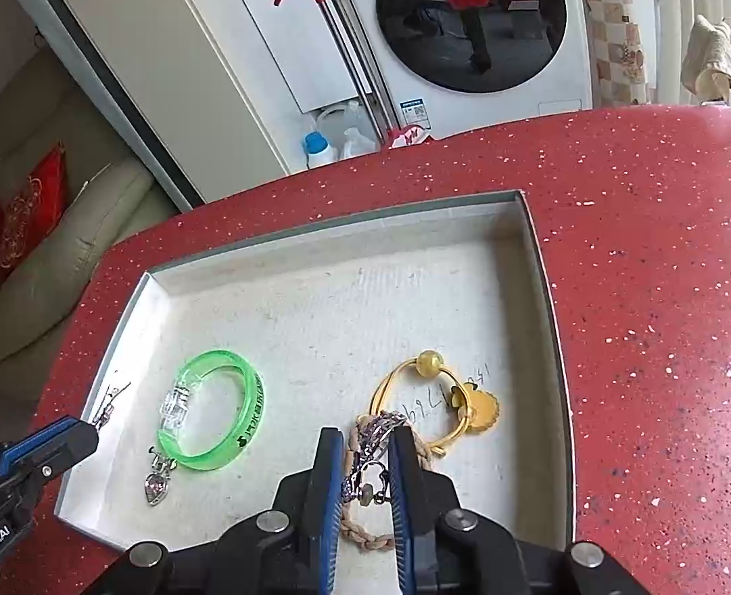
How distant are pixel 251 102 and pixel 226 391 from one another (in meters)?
0.811

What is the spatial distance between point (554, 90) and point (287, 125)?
766 mm

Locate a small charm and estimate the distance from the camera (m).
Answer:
(159, 485), 0.211 m

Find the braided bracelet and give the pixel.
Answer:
(366,535)

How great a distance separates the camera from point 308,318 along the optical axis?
260 millimetres

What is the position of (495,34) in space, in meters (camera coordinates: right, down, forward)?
(0.340, -0.706, 0.906)

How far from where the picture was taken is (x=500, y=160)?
304 millimetres

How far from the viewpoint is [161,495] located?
0.208m

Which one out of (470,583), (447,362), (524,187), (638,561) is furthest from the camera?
(524,187)

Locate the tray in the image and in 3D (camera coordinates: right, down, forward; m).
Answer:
(549, 349), at (0.082, 0.022, 0.172)

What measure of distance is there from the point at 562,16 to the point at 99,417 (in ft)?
4.100

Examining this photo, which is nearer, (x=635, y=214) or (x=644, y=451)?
(x=644, y=451)

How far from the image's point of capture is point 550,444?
160 millimetres

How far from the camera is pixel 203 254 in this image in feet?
0.974

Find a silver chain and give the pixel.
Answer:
[373, 437]

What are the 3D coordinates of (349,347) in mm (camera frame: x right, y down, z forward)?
(-9, 28, 234)

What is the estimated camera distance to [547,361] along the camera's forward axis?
0.175 metres

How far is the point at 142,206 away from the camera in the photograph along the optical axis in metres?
0.975

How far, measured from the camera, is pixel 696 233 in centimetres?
20.1

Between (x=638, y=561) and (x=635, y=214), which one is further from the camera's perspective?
(x=635, y=214)

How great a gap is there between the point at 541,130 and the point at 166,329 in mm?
353
